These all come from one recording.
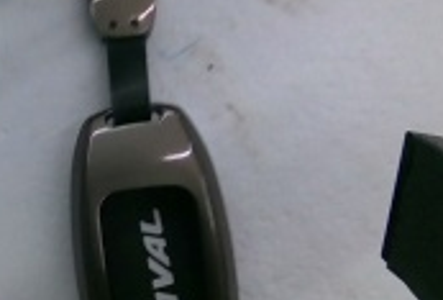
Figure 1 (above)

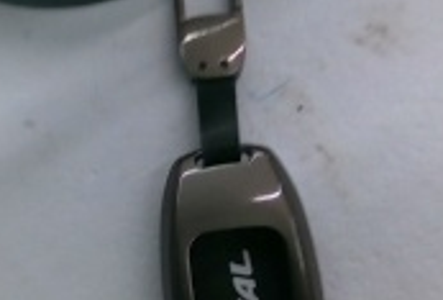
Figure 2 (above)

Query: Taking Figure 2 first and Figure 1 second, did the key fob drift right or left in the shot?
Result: Left
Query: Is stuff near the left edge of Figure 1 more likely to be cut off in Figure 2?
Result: No
